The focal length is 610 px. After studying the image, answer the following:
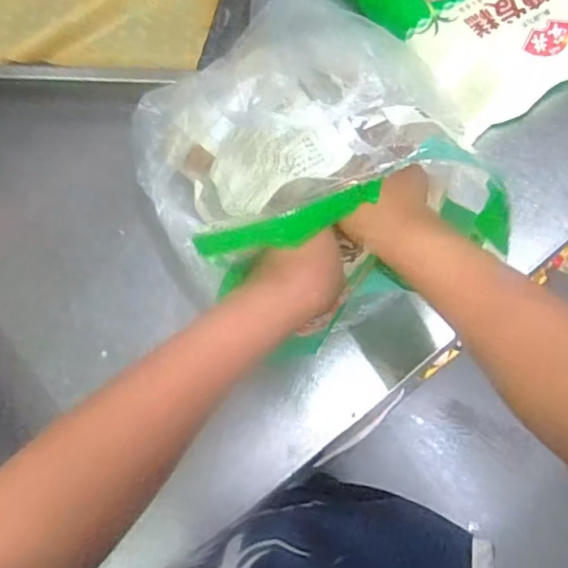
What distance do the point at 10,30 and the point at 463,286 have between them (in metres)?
0.631

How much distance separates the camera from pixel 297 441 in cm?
54.4

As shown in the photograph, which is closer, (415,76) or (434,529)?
(434,529)

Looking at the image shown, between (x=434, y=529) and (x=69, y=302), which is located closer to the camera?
(x=434, y=529)

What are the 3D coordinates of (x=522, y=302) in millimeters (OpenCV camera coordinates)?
(133, 10, 335)

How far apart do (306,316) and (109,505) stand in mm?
146

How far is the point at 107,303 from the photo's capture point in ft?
1.936

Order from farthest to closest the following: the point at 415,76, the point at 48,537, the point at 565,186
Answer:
the point at 565,186 → the point at 415,76 → the point at 48,537

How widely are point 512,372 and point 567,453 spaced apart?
4.9cm

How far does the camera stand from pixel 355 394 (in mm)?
549

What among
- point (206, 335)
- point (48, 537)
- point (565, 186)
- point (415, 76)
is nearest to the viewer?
point (48, 537)

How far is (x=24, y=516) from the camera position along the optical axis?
0.993 ft

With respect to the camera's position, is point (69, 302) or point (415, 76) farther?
point (69, 302)

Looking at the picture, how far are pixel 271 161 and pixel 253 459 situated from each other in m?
0.263

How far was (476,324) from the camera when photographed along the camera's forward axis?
35.7 centimetres

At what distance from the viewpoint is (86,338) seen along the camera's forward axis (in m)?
0.579

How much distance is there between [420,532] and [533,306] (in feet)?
0.441

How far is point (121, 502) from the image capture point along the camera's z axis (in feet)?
1.082

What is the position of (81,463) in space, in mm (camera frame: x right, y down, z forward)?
(-97, 86, 320)

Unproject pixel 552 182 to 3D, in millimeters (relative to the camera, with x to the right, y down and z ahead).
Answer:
(267, -100, 583)

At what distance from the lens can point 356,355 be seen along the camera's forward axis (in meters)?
0.549

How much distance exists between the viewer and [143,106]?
1.810 feet

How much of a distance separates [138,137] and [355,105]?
0.814ft
